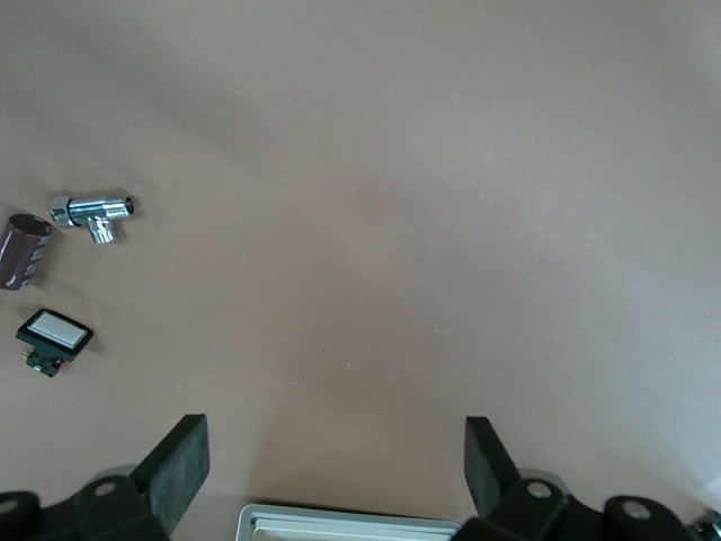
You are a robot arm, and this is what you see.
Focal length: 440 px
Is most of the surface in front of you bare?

Yes, mostly bare.

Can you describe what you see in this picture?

Two black gripper fingers reach over a plain beige surface with a few small items on the left and the edge of a pale grey object at the bottom.

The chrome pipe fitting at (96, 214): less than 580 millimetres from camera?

yep

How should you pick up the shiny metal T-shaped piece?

Grip it firmly across its main tube.

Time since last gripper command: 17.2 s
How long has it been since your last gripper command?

It has been 17.2 s since my last gripper command.

